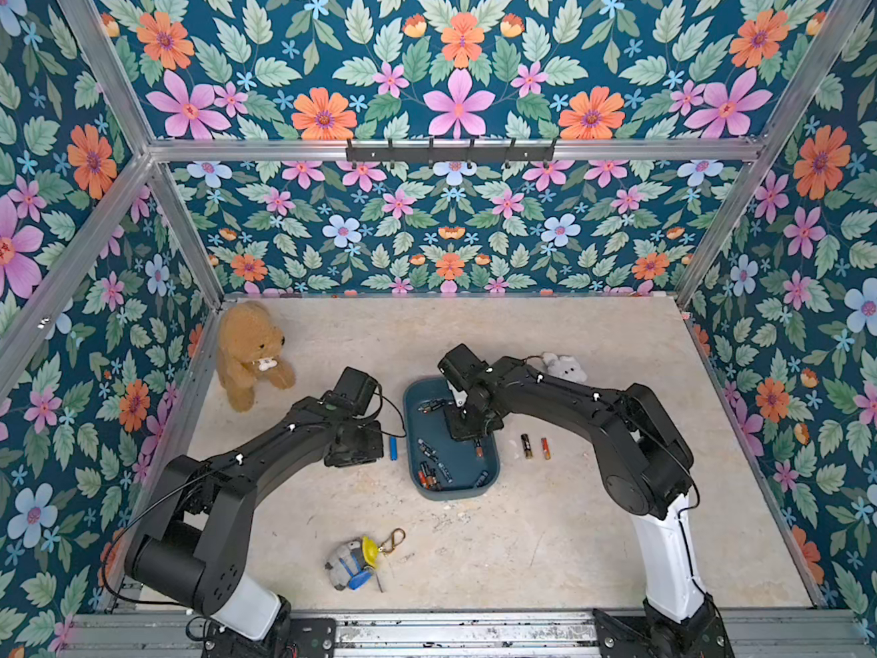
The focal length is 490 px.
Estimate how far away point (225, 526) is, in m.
0.45
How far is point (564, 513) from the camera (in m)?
0.89
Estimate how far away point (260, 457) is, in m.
0.53
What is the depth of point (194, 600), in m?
0.44
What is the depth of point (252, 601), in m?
0.59
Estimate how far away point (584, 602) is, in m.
0.80
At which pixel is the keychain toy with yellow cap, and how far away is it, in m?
(350, 563), 0.786 m
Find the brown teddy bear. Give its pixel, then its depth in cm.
(250, 344), 91.1 cm
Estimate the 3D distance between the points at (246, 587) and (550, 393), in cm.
44.3
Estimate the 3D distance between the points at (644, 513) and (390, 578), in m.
0.46
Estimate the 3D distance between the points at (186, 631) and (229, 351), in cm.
45.5
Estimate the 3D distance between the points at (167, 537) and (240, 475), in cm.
8.4
